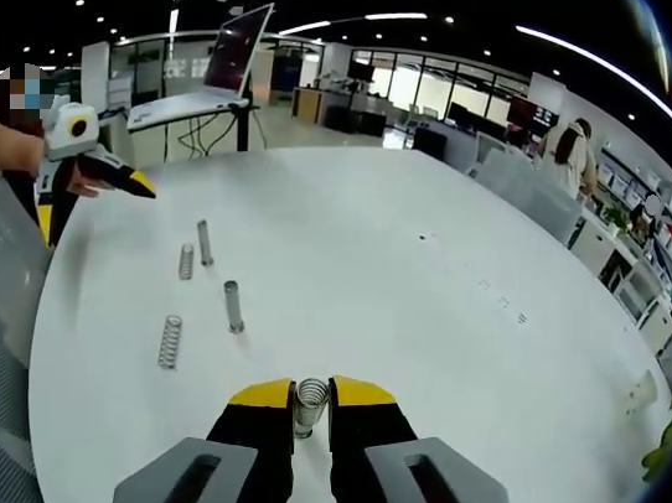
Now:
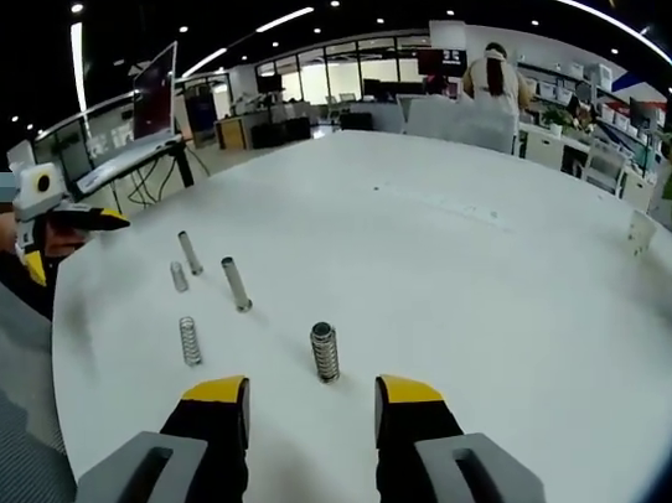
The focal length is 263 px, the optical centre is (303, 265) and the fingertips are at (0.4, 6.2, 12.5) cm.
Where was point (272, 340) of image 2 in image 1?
[248, 376]
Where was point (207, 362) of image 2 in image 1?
[179, 369]
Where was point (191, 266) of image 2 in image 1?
[202, 256]
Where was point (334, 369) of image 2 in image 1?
[309, 430]
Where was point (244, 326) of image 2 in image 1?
[228, 347]
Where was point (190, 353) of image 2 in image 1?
[168, 354]
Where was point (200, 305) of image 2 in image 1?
[195, 304]
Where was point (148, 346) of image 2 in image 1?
[130, 326]
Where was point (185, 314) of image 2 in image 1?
[176, 310]
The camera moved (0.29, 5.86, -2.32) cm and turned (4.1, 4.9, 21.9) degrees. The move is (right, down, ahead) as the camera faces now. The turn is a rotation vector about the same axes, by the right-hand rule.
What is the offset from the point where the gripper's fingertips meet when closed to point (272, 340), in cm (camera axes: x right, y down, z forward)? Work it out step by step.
Same point in image 1: (248, 376)
Lens distortion: too large to triangulate
Depth by eye ≈ 22.1 cm
Right of the camera ≈ -2.7 cm
Down from the camera ≈ 6.5 cm
From the fingertips = (right, down, depth) - fingertips = (-2.7, 6.5, 22.1) - (0.4, 6.2, 12.5) = (-3.1, 0.3, 9.6) cm
Is that point where the fingertips would close? no
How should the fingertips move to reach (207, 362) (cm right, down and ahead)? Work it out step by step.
Same point in image 1: (179, 369)
Lens distortion: too large to triangulate
Depth by eye ≈ 20.7 cm
Right of the camera ≈ -8.3 cm
Down from the camera ≈ 8.4 cm
From the fingertips = (right, down, depth) - fingertips = (-8.3, 8.4, 20.7) - (0.4, 6.2, 12.5) = (-8.7, 2.2, 8.2) cm
Is that point where the fingertips would close? no
